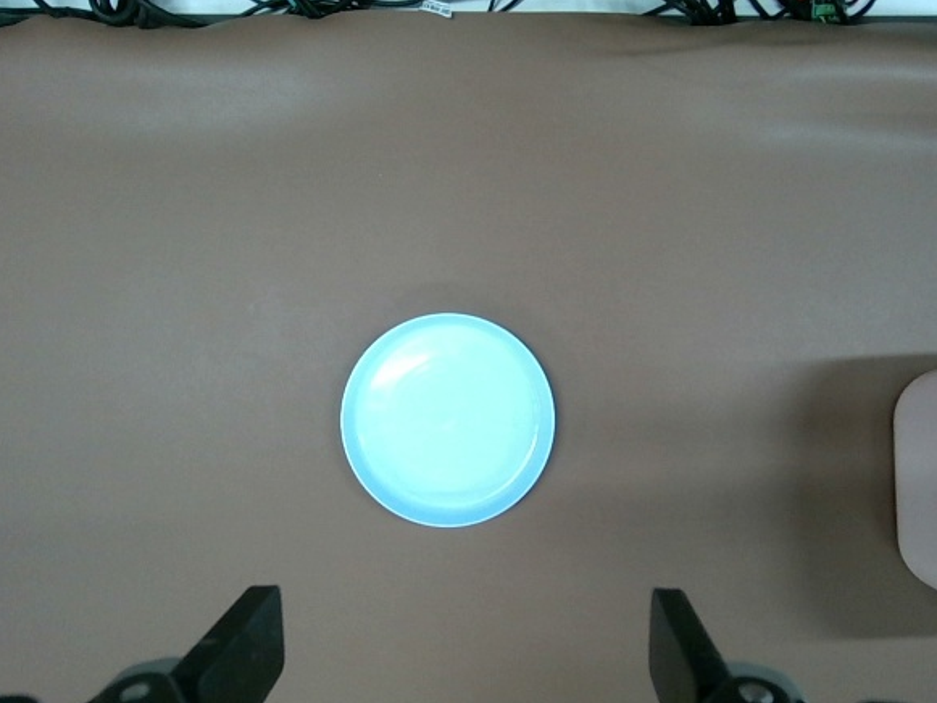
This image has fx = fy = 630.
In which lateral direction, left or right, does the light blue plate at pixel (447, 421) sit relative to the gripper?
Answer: left
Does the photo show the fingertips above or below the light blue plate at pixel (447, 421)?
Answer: below
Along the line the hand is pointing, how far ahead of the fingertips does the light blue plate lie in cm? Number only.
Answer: 39.4
